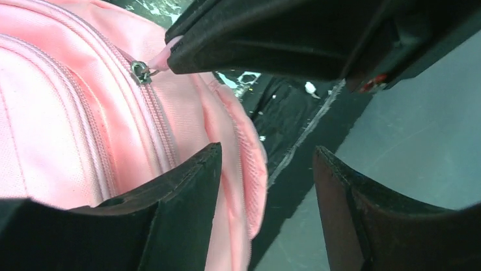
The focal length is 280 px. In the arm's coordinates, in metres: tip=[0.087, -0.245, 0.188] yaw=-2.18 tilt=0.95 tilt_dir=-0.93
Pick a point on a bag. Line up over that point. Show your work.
Bag: at (99, 129)
Where the gripper would land: (204, 134)
Error right in the image ≈ -0.080 m
Error up in the image ≈ 0.011 m
Image right, in the arm's axes = (cos(yaw), sin(yaw)) = (cos(-2.18), sin(-2.18)) = (-0.572, -0.820)
Image up, in the arm's axes = (-sin(yaw), cos(yaw)) = (0.820, -0.572)
Move = error right * image right + error up * image up = -0.080 * (-0.572, -0.820) + 0.011 * (0.820, -0.572) = (0.055, 0.059) m
Goal = tip + move = (0.087, -0.245) + (0.055, 0.059) = (0.142, -0.186) m
Distance to move = sqrt(0.055^2 + 0.059^2) = 0.081 m
Lined up to begin with (within 0.02 m)? 0.081 >= 0.02, so no
